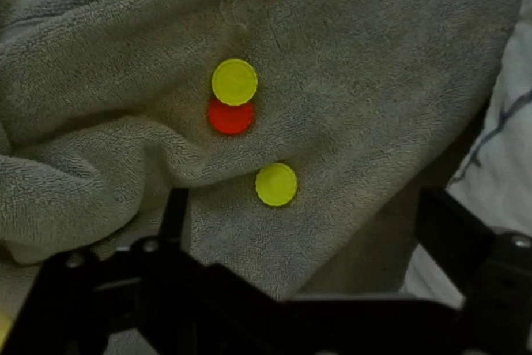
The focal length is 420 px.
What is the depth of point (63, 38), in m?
0.250
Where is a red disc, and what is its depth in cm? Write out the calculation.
Pixel: (230, 119)
Endpoints: (207, 116), (252, 119)
Apparent span = sqrt((252 - 207)^2 + (119 - 116)^2) = 45 px
Real span: about 3.2 cm
Distance from the camera = focal length * real span / apparent span = 420 * 3.2 / 45 = 29.9 cm
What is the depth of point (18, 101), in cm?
25.9
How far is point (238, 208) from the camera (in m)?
0.308
